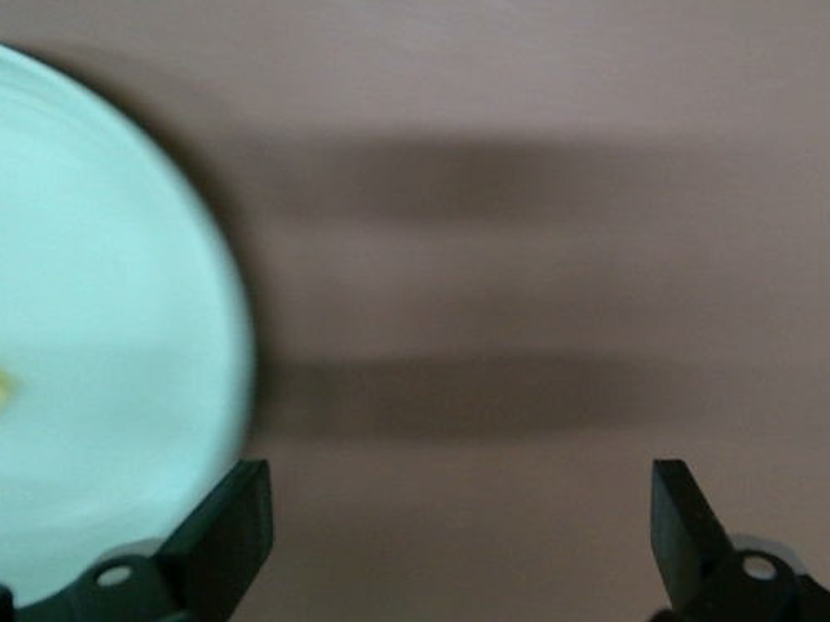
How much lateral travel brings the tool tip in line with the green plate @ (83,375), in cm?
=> Estimate: 13.8 centimetres to the left.
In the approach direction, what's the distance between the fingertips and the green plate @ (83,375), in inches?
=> Looks like 2.4 inches.
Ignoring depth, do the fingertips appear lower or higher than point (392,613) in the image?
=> In the image, the fingertips appear higher than point (392,613).
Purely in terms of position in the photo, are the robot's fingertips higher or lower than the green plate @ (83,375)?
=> In the photo, the robot's fingertips appear lower than the green plate @ (83,375).
